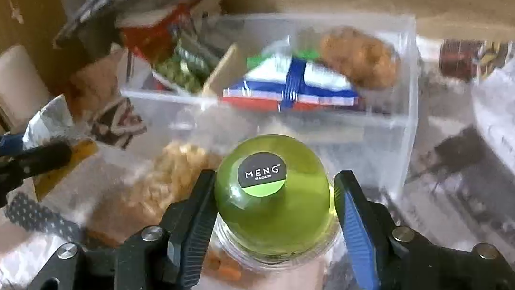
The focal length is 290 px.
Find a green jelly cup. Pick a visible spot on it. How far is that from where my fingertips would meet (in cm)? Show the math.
Where the fingertips would meet: pixel (278, 187), depth ≈ 12.9 cm
Green jelly cup: pixel (274, 196), depth ≈ 8.9 cm
Forward = object depth - fingertip depth = 8.9 - 12.9 = -4.0 cm
Right of the fingertips ≈ -0.2 cm
Down from the fingertips ≈ -0.8 cm
Total distance = √(forward² + right² + down²) = √((-4.0)² + (-0.2)² + (-0.8)²) = 4.1 cm
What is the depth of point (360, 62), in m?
0.213
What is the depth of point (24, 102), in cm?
30.6
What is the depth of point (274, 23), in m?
0.326
